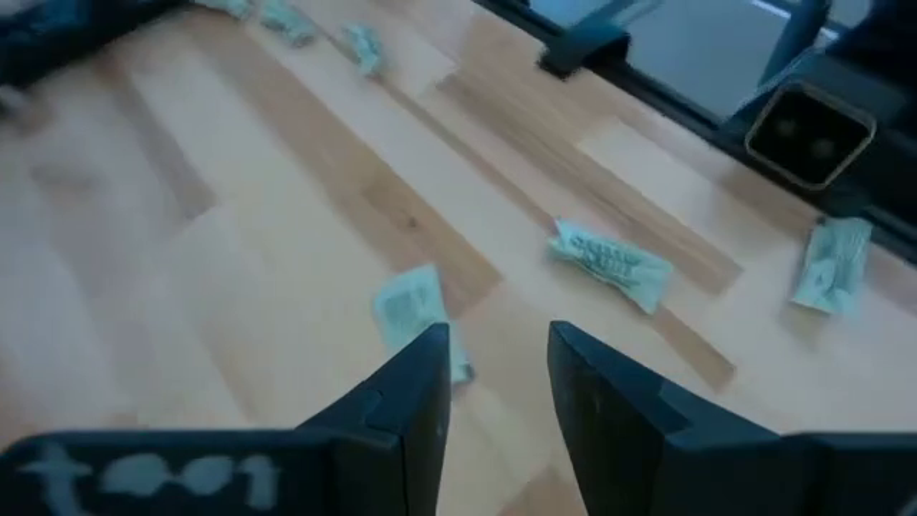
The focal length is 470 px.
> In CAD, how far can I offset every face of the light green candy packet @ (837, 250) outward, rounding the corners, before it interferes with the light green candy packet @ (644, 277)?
0.05 meters
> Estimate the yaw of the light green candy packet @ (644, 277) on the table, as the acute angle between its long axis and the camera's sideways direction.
30 degrees
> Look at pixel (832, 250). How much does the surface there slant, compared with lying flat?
23 degrees
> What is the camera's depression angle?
59 degrees
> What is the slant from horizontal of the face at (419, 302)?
3 degrees
